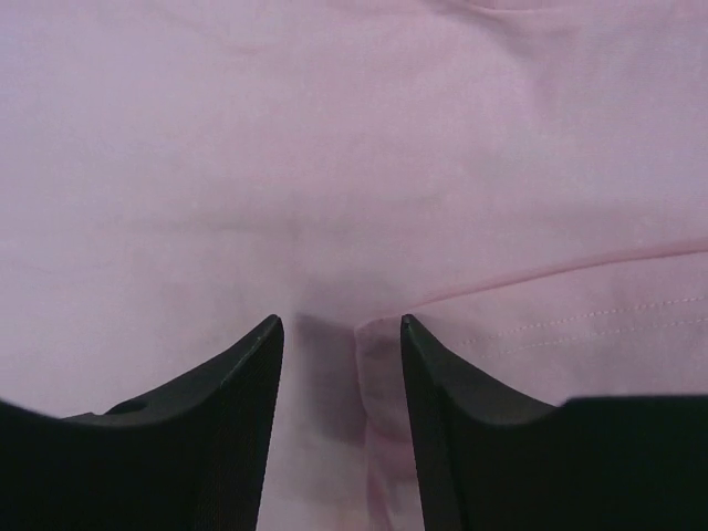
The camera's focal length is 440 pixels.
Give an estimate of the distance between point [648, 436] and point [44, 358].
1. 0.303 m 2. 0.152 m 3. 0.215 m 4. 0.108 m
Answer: 3.
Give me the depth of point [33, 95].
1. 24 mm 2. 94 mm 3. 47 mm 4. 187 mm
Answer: 4.
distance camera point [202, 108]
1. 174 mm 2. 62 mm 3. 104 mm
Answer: 1.
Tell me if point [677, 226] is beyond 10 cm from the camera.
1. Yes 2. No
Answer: 1.
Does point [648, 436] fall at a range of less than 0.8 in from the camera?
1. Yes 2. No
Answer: 2.
